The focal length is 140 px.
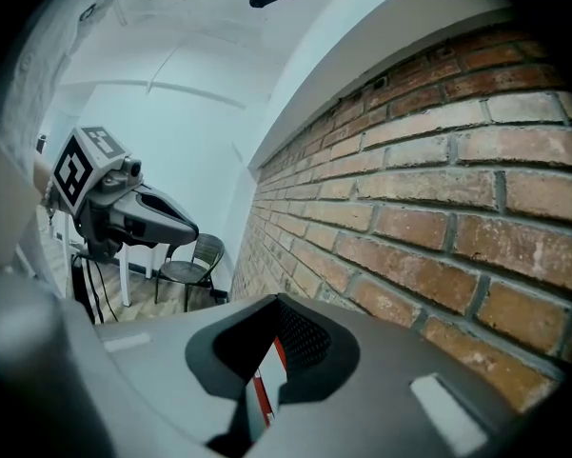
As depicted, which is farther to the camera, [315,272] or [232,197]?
[232,197]

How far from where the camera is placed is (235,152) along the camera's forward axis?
1292 mm

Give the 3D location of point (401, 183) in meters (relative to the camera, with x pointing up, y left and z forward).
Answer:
(0.070, -0.181, 0.187)

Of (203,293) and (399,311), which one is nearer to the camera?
(399,311)

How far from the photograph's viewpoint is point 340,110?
0.362 meters

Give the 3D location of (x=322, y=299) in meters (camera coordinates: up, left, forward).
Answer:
(-0.149, -0.077, 0.284)

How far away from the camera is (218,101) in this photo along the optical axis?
3.705 ft

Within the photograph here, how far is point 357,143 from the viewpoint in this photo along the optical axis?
0.939 feet

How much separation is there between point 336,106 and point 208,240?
1384 millimetres

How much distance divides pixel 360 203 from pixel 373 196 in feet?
0.099

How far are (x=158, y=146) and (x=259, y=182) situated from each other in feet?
3.707

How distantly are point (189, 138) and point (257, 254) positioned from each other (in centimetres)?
135.6

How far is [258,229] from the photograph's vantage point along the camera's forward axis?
885mm

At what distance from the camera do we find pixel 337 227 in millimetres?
301

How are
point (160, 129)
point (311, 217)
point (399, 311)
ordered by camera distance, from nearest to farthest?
point (399, 311) < point (311, 217) < point (160, 129)

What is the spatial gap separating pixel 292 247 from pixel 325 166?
0.263 metres

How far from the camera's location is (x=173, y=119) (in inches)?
39.76

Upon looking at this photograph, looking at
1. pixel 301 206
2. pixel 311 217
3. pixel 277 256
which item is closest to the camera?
pixel 311 217

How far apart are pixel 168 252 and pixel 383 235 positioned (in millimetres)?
1480

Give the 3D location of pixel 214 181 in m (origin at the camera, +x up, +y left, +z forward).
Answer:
(0.465, 0.696, 1.270)

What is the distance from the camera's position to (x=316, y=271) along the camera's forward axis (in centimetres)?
32.4

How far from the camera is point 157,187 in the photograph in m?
1.081

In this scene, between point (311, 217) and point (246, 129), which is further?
point (246, 129)
